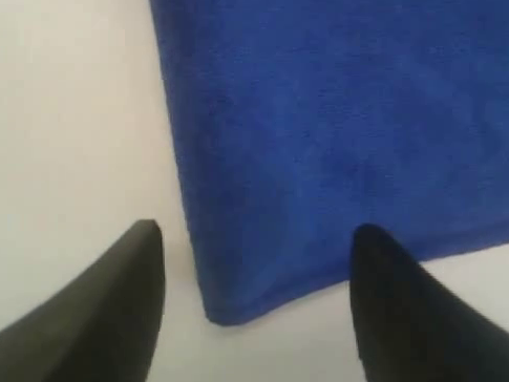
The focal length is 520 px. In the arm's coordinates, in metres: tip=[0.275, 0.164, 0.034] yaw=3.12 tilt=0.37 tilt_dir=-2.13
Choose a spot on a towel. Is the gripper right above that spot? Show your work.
Towel: at (364, 52)
Spot straight below the gripper: (237, 235)
Offset right in the picture ≈ 0.037 m
Offset up in the picture ≈ 0.052 m
Picture right, in the arm's axes = (cos(yaw), sin(yaw)) = (cos(3.12), sin(3.12)) = (-1.000, 0.022)
Picture up, in the arm's axes = (-sin(yaw), cos(yaw)) = (-0.022, -1.000)
Move = offset right * picture right + offset up * picture up = 0.037 * (-1.000, 0.022) + 0.052 * (-0.022, -1.000) = (-0.038, -0.051) m
Target = tip + move = (0.275, 0.164) + (-0.038, -0.051) = (0.237, 0.113) m
Distance to move = sqrt((-0.038)^2 + (-0.051)^2) = 0.064 m
Lined up (within 0.02 m)? 0.064 >= 0.02, so no
